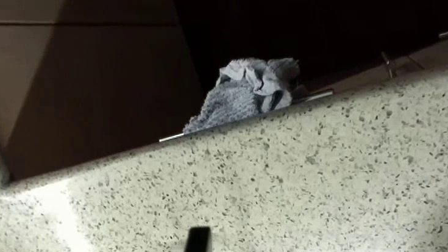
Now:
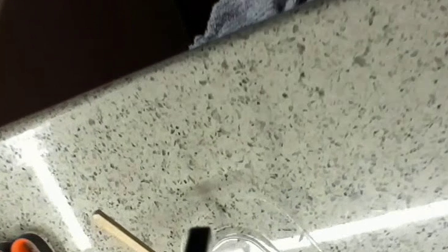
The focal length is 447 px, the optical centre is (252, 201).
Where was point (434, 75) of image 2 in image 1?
[367, 176]
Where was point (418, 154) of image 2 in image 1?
[354, 234]
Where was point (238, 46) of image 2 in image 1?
[218, 139]
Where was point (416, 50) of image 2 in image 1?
[353, 157]
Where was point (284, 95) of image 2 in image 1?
[252, 179]
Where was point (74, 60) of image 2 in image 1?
[93, 112]
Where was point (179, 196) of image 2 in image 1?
[165, 248]
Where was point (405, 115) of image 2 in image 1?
[344, 204]
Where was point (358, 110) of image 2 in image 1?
[309, 196]
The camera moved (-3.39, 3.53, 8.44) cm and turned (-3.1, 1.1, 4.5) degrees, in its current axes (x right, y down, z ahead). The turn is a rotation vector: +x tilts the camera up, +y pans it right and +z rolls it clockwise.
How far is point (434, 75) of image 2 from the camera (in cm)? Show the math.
Match in image 1: (367, 176)
Lens distortion: small
With the camera's turn undone = (367, 176) rotated by (3.1, -1.1, -4.5) degrees = (355, 143)
Disparity in x = 355 − 434 = -79 px
Pixels from centre = 355 − 252 = 103 px
Depth = (focal length × move right − pixels from centre × move ahead) / disparity = (447 × (-3.39) − 103 × 8.44) / (-79) = (-1515.33 − 869.32) / (-79) = -2384.65 / (-79) = 30.2 cm
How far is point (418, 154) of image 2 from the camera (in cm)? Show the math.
Match in image 1: (354, 234)
Lens distortion: small
With the camera's turn undone = (354, 234) rotated by (3.1, -1.1, -4.5) degrees = (346, 202)
Disparity in x = 346 − 418 = -72 px
Pixels from centre = 346 − 252 = 94 px
Depth = (focal length × move right − pixels from centre × move ahead) / disparity = (447 × (-3.39) − 94 × 8.44) / (-72) = (-1515.33 − 793.36) / (-72) = -2308.69 / (-72) = 32.1 cm
